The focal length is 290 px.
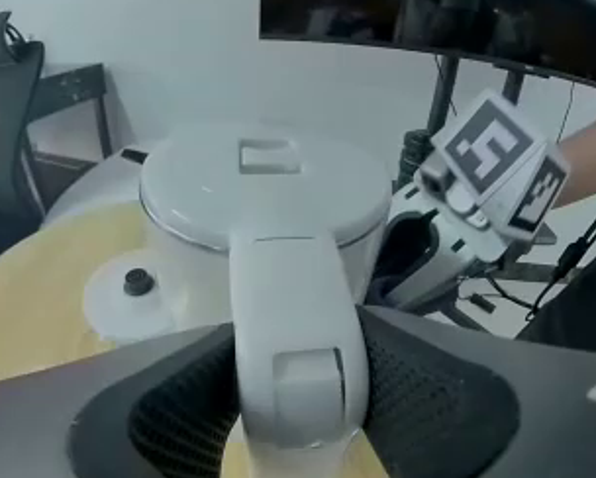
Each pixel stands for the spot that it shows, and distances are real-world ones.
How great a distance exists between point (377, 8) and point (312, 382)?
2.053 ft

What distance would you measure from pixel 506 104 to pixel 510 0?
0.532m

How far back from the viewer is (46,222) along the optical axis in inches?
31.35

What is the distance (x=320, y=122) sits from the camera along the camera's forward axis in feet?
3.415

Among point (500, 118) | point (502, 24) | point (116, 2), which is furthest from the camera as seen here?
point (116, 2)

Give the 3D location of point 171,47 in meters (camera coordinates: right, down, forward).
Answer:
(-0.493, -0.719, 0.920)

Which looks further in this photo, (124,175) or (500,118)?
(124,175)

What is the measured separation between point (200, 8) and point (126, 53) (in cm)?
40.4

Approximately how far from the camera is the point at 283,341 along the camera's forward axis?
93 millimetres

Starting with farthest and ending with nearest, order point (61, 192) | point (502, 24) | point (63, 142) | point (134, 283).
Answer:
point (63, 142)
point (61, 192)
point (502, 24)
point (134, 283)

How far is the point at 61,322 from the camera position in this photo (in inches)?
11.74

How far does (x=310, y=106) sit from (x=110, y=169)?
80.3cm

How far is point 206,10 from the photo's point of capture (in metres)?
0.818

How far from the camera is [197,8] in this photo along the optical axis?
81.5 centimetres

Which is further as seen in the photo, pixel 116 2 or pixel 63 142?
pixel 63 142

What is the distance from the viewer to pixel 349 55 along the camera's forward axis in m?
0.870

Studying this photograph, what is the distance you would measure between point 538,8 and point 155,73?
127.0cm

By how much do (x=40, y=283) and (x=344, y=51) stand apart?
3.338ft

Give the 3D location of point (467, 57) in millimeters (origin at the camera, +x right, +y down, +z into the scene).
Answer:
(365, -357, 497)

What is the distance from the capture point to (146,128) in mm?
1165

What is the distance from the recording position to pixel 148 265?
1.192ft

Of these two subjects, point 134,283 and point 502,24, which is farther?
point 502,24

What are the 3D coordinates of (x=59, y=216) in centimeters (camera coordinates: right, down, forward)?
(-77.3, -3.5, 81.0)
